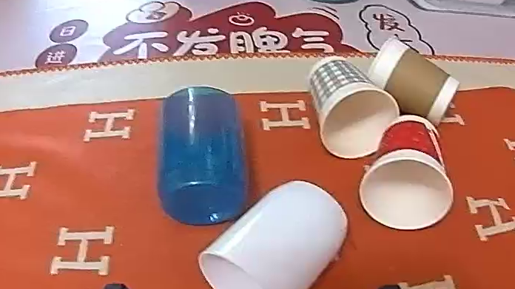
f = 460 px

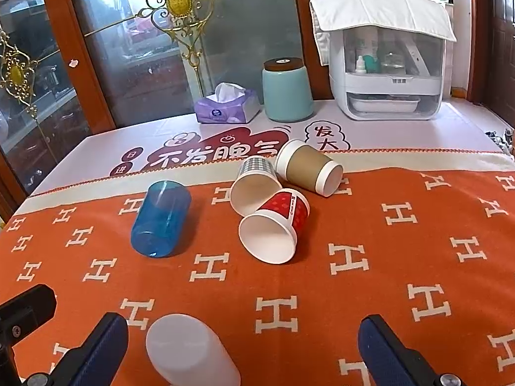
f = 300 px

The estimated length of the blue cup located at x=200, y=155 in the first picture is 4.7 inches.
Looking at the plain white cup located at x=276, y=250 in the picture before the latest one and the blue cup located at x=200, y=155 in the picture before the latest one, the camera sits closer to the plain white cup.
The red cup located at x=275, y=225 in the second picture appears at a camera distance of 13.8 inches.
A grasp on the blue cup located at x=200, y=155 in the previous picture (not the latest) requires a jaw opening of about 2.7 inches.
